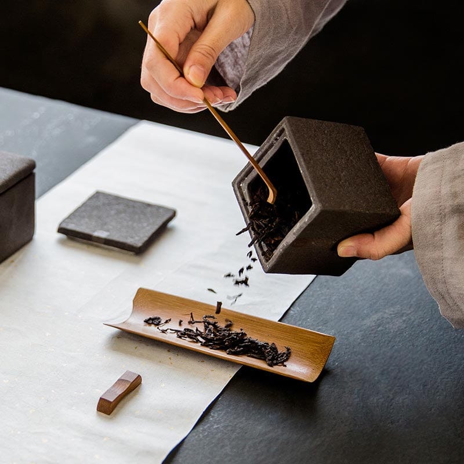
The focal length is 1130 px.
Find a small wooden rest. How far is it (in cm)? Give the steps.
Position in the image: (118, 391)
Endpoints: (98, 410), (137, 373)
Size in the image = √((137 - 98)² + (410 - 373)²) = 54 px
Actual size ≈ 3.8 cm
Distance = focal length · actual size / size in the image = 1130 · 3.8 / 54 = 79.5 cm
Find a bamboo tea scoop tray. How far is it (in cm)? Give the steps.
Position in the image: (254, 328)
Endpoints: (105, 323), (327, 356)
Size in the image = √((327 - 105)² + (356 - 323)²) = 224 px
Actual size ≈ 17.4 cm
Distance = focal length · actual size / size in the image = 1130 · 17.4 / 224 = 87.8 cm
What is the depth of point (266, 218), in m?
0.848
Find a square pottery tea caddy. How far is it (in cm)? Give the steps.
Position in the image: (316, 193)
Endpoints: (305, 273), (328, 122)
Size in the image = √((328 - 305)² + (273 - 122)²) = 153 px
Actual size ≈ 11.0 cm
Distance = focal length · actual size / size in the image = 1130 · 11.0 / 153 = 81.2 cm
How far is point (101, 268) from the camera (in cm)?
98.0
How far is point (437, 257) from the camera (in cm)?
80.7
